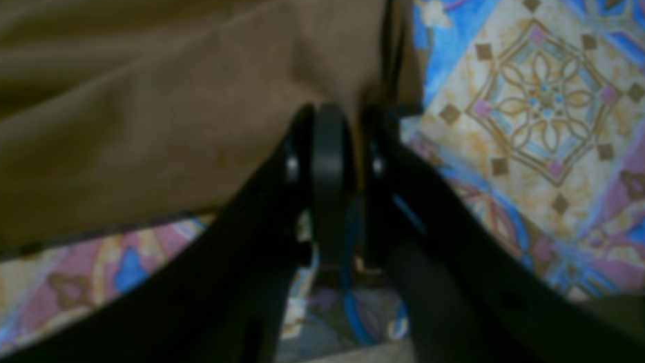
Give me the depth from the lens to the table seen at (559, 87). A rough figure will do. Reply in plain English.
The depth is 7 in.
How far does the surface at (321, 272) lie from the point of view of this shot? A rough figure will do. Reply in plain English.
Its depth is about 6 in.
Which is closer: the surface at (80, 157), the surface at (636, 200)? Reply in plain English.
The surface at (80, 157) is nearer.
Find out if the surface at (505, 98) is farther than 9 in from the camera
no
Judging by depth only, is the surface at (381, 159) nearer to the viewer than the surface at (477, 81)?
yes
